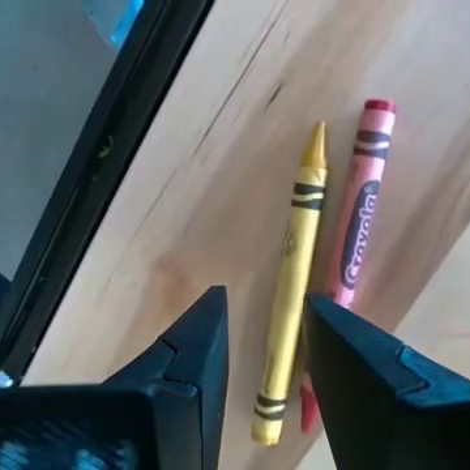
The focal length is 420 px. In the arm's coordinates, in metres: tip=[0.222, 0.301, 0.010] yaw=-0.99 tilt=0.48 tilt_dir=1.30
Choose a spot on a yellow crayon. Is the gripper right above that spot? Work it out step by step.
Yellow crayon: pixel (293, 282)
Going straight down, the gripper lands at: (288, 299)
Error right in the image ≈ 0.002 m
Error up in the image ≈ 0.005 m
Image right, in the arm's axes = (cos(yaw), sin(yaw)) = (cos(-0.99), sin(-0.99)) = (0.549, -0.836)
Image up, in the arm's axes = (-sin(yaw), cos(yaw)) = (0.836, 0.549)
Move = error right × image right + error up × image up = 0.002 × (0.549, -0.836) + 0.005 × (0.836, 0.549) = (0.005, 0.001) m
New position = tip + move = (0.222, 0.301) + (0.005, 0.001) = (0.227, 0.302) m
Length of the move = √(0.005² + 0.001²) = 0.005 m
Lined up (within 0.02 m)? 0.005 < 0.02, so yes
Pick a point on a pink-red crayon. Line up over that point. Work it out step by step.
Pink-red crayon: pixel (363, 208)
Going straight down, the gripper lands at: (288, 299)
Error right in the image ≈ 0.021 m
Error up in the image ≈ 0.026 m
Image right, in the arm's axes = (cos(yaw), sin(yaw)) = (cos(-0.99), sin(-0.99)) = (0.549, -0.836)
Image up, in the arm's axes = (-sin(yaw), cos(yaw)) = (0.836, 0.549)
Move = error right × image right + error up × image up = 0.021 × (0.549, -0.836) + 0.026 × (0.836, 0.549) = (0.033, -0.003) m
New position = tip + move = (0.222, 0.301) + (0.033, -0.003) = (0.255, 0.298) m
Length of the move = √(0.033² + (-0.003)²) = 0.033 m
Lined up before moving (within 0.02 m)? 0.033 ≥ 0.02, so no
